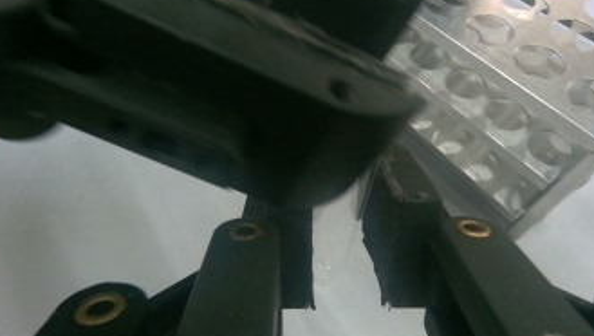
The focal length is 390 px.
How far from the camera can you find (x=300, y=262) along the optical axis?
9.4cm

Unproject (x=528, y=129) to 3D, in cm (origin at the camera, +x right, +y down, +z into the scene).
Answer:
(9.7, -1.6, 16.2)

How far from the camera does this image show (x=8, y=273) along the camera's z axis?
185 mm

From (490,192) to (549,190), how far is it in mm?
35

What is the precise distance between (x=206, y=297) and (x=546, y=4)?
6.98 inches

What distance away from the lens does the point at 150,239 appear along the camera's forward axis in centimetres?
19.2

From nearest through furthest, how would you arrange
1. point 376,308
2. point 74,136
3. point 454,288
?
point 454,288 → point 376,308 → point 74,136

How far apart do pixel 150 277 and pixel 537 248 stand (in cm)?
18.1

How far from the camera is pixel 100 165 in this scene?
21.7 cm

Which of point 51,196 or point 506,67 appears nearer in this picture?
point 506,67

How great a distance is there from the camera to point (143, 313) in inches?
2.64

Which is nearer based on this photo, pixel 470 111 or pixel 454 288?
pixel 454 288

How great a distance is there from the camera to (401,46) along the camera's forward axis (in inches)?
7.64

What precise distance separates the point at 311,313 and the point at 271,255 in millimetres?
103

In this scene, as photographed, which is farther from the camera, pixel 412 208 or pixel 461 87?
pixel 461 87

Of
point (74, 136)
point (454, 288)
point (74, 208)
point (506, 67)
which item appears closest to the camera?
point (454, 288)

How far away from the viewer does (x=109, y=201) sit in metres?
0.20

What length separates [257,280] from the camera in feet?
0.23

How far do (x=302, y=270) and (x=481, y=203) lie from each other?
0.442ft

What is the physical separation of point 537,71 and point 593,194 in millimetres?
96

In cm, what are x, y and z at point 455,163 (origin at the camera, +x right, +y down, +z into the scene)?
(8.0, -0.2, 19.6)

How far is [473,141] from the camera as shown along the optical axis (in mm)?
182

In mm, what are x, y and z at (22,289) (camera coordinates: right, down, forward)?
(-125, 56, 180)
